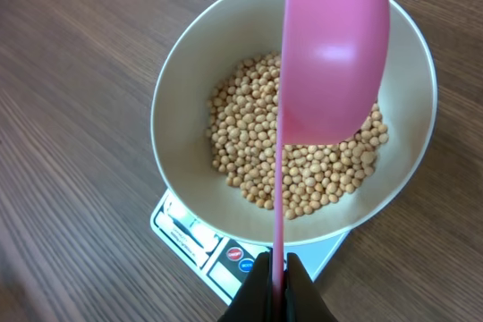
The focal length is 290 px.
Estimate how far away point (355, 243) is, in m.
0.234
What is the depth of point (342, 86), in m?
0.100
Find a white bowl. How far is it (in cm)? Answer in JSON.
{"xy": [234, 31], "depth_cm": 21.0}
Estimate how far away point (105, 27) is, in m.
0.364
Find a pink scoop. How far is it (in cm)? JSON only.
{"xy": [336, 29], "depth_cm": 9.6}
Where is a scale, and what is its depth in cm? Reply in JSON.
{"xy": [219, 256], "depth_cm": 24.3}
